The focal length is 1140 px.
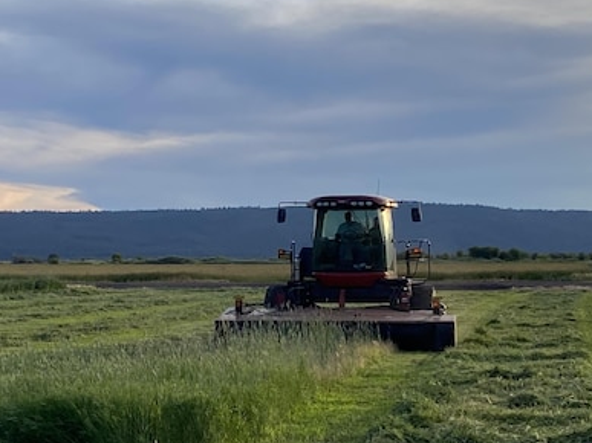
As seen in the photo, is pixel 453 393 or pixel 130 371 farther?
pixel 453 393

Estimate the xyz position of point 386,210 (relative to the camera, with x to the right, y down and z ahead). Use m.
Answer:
(1.83, -0.23, 23.21)

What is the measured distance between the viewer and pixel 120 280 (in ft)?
214

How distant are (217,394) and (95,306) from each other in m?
28.5

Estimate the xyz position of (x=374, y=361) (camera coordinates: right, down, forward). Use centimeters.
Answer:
(125, 224, 1814)

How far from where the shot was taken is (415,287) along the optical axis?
22.5 metres

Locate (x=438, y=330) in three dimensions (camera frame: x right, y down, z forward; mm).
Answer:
(2483, 1911, 19879)

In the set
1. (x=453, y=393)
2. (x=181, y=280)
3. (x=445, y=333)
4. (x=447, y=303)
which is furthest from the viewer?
(x=181, y=280)

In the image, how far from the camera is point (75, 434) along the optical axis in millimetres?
9961

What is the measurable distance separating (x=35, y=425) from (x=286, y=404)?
3.57 metres

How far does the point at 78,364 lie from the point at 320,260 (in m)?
11.0

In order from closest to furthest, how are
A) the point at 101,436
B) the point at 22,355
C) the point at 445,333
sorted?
the point at 101,436, the point at 22,355, the point at 445,333

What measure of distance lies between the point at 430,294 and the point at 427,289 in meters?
0.11

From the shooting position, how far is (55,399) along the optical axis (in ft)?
33.3

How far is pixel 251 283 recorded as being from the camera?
2373 inches

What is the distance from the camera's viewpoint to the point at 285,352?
48.6ft

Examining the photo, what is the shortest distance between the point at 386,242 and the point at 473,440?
1238 cm

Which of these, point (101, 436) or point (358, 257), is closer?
point (101, 436)

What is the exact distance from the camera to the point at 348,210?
22.9m

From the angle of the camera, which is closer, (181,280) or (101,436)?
(101,436)

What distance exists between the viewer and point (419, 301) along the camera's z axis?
2224cm

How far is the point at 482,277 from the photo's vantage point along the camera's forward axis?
65.0 m

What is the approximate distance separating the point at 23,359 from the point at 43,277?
4385cm
